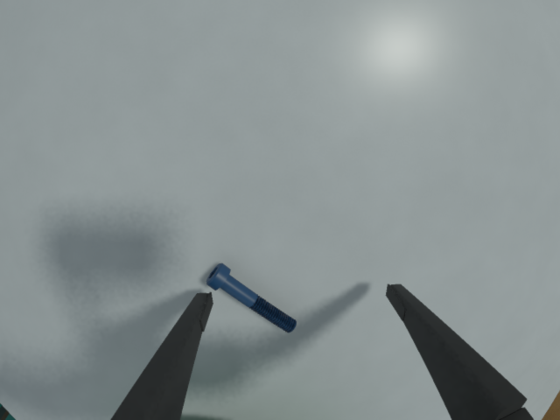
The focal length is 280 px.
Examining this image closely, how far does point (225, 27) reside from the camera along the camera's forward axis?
0.333 feet

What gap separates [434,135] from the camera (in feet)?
0.39

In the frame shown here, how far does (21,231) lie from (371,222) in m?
0.20

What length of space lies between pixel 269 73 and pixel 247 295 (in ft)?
0.32

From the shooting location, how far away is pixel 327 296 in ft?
0.45

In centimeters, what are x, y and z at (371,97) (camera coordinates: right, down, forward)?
(4.0, -5.0, 11.4)

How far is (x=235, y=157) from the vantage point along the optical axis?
117 millimetres

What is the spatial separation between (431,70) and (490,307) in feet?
0.53

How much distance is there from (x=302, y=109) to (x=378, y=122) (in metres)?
0.04

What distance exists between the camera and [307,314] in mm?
140

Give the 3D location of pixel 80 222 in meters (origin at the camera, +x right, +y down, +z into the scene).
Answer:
(-0.101, 0.006, 0.119)

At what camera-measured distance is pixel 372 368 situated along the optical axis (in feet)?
0.51

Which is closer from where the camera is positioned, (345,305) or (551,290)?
(345,305)

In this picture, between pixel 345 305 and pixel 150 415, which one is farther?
pixel 345 305

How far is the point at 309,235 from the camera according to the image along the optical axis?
0.13 meters

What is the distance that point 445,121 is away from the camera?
0.388ft

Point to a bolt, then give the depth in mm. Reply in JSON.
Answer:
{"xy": [248, 297], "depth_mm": 124}
